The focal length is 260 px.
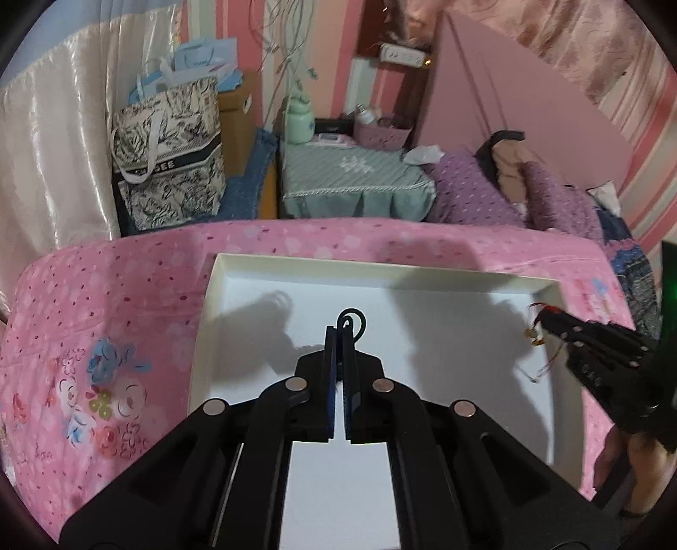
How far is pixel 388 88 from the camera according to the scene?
2.450 ft

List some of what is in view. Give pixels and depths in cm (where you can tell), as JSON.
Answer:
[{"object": "shallow white tray", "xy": [381, 270], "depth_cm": 19.0}, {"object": "patterned tote bag", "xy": [169, 152], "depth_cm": 39.9}, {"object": "green-covered nightstand", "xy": [350, 178], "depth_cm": 73.0}, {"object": "black cord", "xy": [354, 317]}]

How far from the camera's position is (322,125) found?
2.688 ft

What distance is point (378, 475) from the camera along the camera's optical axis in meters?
0.138

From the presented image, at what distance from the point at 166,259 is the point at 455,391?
0.866 ft

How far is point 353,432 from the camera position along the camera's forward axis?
0.062 metres

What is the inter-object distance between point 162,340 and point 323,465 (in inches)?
5.79

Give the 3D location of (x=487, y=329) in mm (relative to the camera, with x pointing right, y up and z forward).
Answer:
(135, -54, 205)

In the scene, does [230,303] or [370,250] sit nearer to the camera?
[230,303]

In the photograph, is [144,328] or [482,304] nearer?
[144,328]

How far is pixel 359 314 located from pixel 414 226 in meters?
0.111

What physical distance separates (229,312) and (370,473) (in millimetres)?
155

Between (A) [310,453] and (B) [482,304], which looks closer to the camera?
(A) [310,453]

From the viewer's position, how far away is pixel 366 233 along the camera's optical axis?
0.235m

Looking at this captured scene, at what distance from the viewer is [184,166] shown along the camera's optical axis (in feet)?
1.438

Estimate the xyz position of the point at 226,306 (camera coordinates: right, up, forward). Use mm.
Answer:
(-84, -28, 184)

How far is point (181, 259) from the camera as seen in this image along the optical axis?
19.7cm

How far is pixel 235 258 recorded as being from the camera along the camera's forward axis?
6.84 inches
